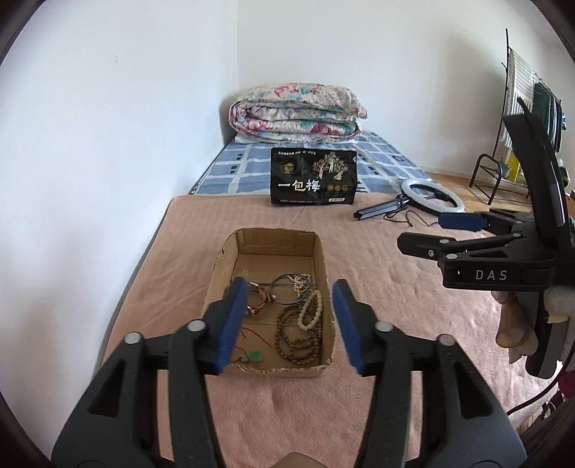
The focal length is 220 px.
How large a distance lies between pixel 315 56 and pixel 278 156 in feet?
4.042

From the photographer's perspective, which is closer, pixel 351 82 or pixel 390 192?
pixel 390 192

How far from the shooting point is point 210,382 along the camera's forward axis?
0.243m

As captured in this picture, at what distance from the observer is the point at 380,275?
1.340 ft

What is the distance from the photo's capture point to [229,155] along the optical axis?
39.17 inches

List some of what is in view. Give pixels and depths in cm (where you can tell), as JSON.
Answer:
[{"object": "thin metal bangle", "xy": [286, 293]}, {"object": "metal rack", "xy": [496, 173]}, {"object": "black snack bag", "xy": [313, 176], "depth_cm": 57.4}, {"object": "brown bead strand", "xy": [298, 342]}, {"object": "leather bracelet", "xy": [261, 299]}, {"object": "pale bead bracelet", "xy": [313, 313]}]

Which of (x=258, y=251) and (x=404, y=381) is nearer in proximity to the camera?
(x=404, y=381)

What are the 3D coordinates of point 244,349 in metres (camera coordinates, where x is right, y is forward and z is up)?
(-0.064, 0.285, -0.179)

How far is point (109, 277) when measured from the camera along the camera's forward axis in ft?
1.039

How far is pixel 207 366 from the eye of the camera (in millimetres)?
66

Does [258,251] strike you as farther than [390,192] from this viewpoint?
No

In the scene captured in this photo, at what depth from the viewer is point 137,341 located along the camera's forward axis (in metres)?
0.065

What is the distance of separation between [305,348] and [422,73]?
199.5 cm

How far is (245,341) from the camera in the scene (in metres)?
0.296

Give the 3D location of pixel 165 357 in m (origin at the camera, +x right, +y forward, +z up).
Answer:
(-0.047, 0.065, -0.050)

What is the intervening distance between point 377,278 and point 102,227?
1.763ft

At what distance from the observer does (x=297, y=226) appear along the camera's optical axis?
53.4 cm

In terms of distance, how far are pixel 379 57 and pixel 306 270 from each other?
167.8 centimetres
